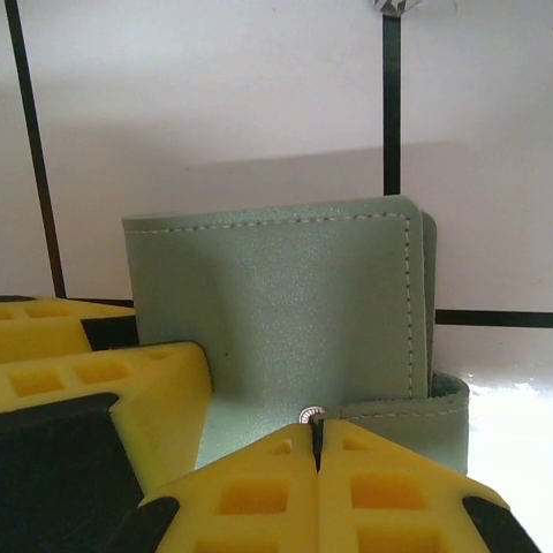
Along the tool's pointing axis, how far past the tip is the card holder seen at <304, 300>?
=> The card holder seen at <304, 300>: 2.3 centimetres.
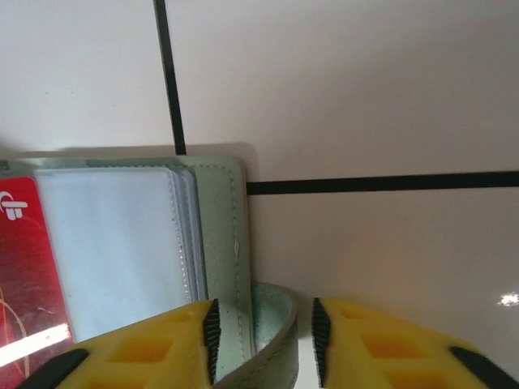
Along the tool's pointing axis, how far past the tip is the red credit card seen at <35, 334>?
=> The red credit card seen at <35, 334>: 2.4 centimetres.
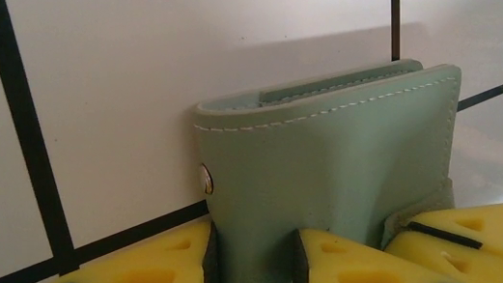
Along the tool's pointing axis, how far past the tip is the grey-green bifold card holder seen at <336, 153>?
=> The grey-green bifold card holder seen at <336, 153>: 0.5 centimetres.
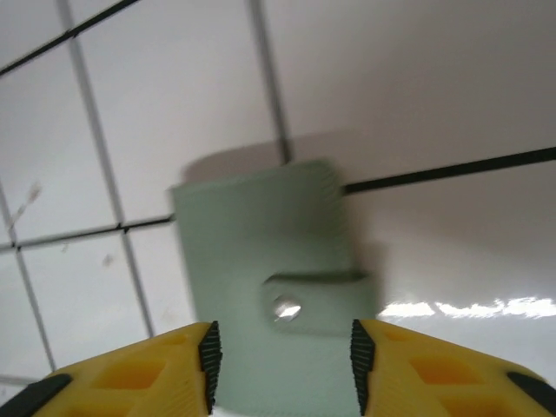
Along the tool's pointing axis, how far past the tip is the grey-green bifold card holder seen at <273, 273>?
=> The grey-green bifold card holder seen at <273, 273>: 4.6 centimetres.
